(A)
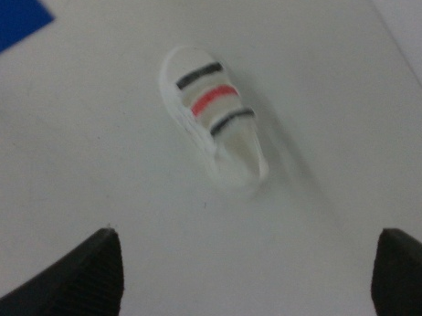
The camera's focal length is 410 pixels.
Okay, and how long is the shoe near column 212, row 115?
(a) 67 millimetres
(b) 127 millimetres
b

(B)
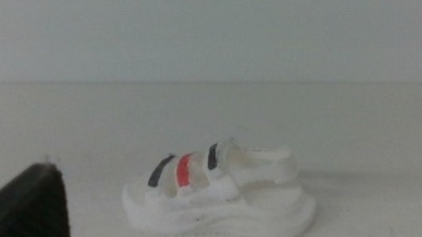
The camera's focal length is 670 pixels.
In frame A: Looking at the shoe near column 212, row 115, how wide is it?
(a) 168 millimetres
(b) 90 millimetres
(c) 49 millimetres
c

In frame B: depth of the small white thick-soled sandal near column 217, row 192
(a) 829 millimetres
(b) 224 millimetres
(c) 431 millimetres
c

